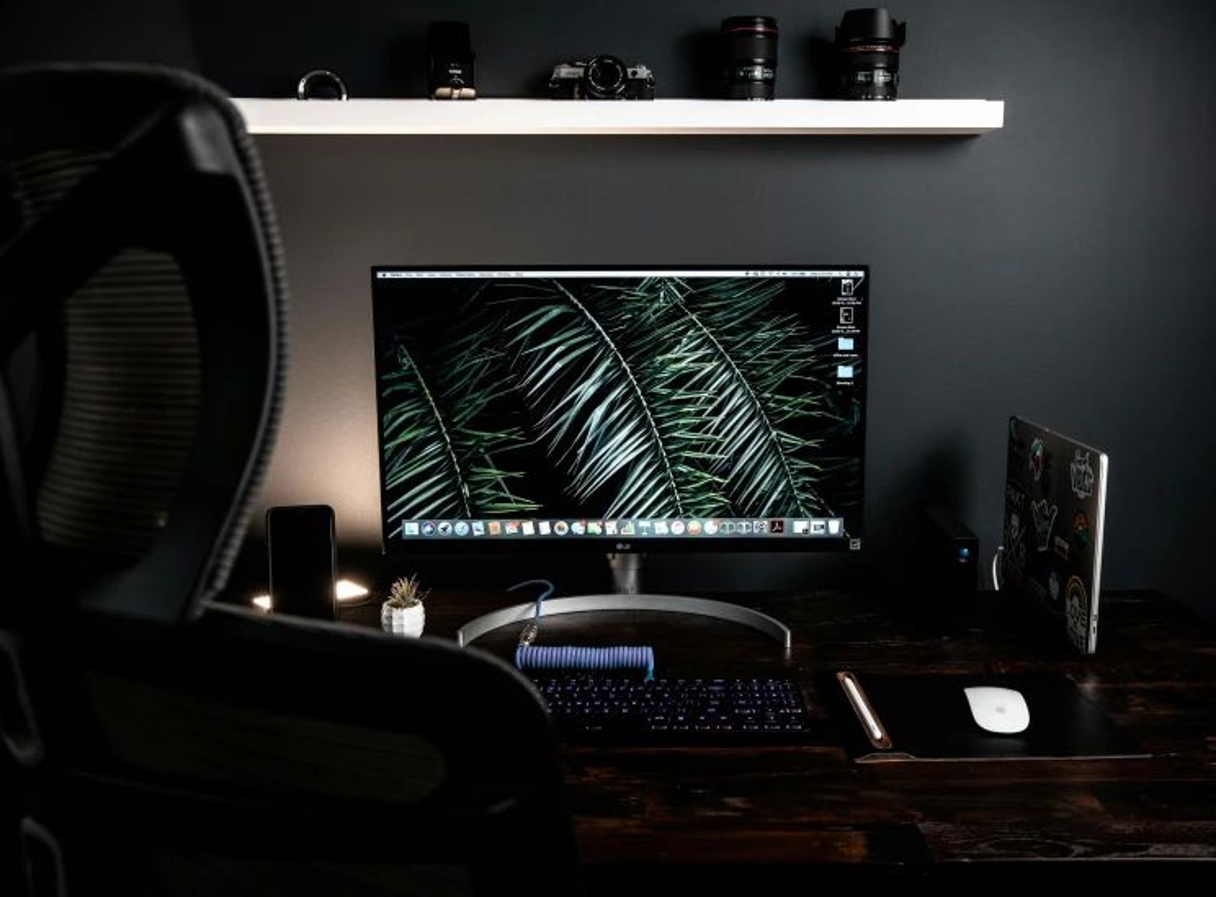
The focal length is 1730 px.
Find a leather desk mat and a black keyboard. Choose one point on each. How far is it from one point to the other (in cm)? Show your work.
Leather desk mat: at (953, 722), depth: about 184.5 cm
Black keyboard: at (675, 709), depth: about 183.7 cm
Offset across the image: about 29.7 cm
Depth offset = 184.5 - 183.7 = 0.8 cm
Straight-line distance = sqrt(offset across the image^2 + depth offset^2) = sqrt(29.7^2 + 0.8^2) = 29.7 cm
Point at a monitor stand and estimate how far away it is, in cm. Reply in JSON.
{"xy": [626, 603], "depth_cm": 218.8}
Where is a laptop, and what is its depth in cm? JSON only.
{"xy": [1055, 528], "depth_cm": 206.9}
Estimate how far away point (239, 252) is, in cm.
111.0
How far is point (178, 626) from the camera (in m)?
1.127
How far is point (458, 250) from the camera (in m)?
2.242
